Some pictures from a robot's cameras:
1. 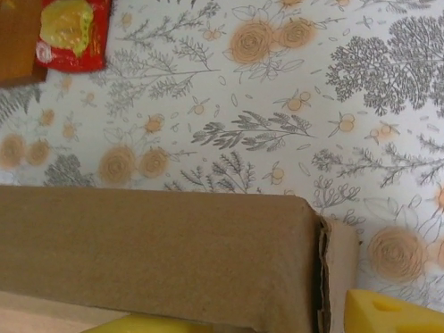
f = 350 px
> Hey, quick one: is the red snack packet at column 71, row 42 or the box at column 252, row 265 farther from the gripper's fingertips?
The red snack packet
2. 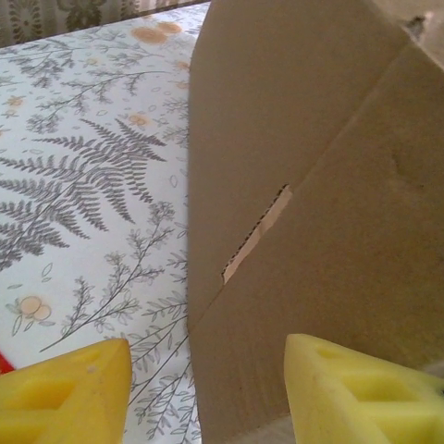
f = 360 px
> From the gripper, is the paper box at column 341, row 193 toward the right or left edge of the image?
Right
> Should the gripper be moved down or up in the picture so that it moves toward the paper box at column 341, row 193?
Up
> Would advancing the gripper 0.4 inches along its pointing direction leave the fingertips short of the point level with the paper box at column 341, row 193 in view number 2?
Yes
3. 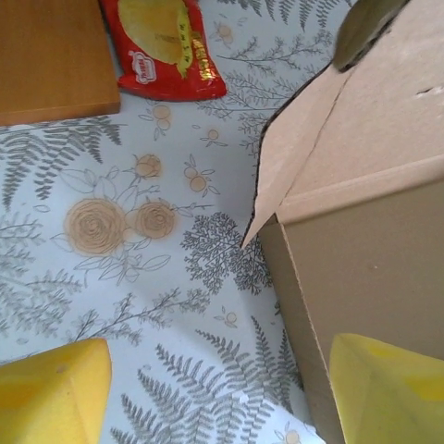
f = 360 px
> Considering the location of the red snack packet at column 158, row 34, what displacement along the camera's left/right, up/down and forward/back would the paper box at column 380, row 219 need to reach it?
Left by 7.1 inches, then up by 5.2 inches, then back by 1.9 inches
